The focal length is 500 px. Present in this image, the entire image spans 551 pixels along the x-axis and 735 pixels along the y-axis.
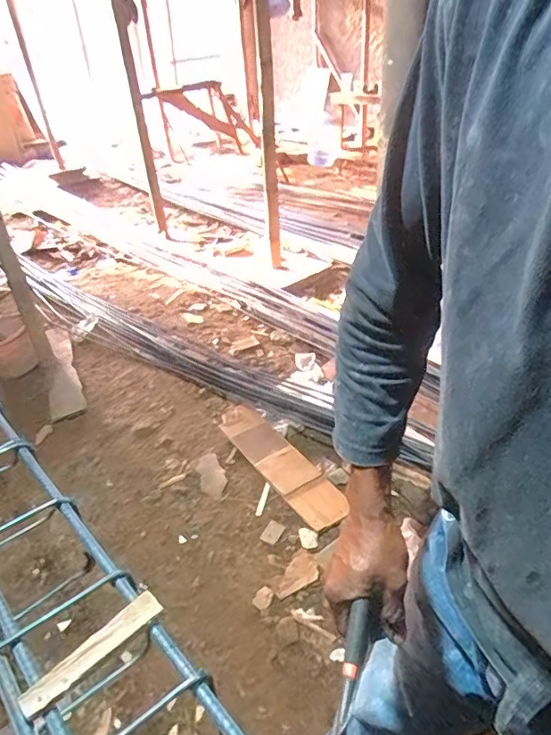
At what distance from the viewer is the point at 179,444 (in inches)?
67.59

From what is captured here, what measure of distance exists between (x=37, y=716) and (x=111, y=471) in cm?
122.1

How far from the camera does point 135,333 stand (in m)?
2.326

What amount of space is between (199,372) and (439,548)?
160.0 centimetres

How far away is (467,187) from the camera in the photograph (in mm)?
274

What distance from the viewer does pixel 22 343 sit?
81.05 inches

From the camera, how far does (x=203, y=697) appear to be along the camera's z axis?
46.6cm

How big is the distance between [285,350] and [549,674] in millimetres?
1844

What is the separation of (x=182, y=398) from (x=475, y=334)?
1.692 m

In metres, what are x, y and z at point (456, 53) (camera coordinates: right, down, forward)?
(0.099, -0.171, 0.275)

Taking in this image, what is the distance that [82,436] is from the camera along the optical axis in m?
1.745

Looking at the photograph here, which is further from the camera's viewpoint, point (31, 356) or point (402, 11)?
point (31, 356)

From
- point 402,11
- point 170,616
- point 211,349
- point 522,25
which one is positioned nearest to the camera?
point 522,25

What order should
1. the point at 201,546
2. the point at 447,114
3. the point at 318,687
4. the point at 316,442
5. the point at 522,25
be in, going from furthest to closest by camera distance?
the point at 316,442
the point at 201,546
the point at 318,687
the point at 447,114
the point at 522,25

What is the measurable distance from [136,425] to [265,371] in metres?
0.549

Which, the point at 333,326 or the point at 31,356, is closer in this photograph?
the point at 31,356

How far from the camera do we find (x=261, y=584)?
1.325m

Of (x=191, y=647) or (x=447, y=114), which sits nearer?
(x=447, y=114)

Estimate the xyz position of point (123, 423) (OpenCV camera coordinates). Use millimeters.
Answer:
(-545, 200, 1808)

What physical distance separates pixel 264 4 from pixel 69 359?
1.758 m

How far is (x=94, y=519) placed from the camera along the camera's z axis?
1.490 m

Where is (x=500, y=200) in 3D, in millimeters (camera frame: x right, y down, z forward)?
(116, -86, 259)

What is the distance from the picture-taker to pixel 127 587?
57.9cm
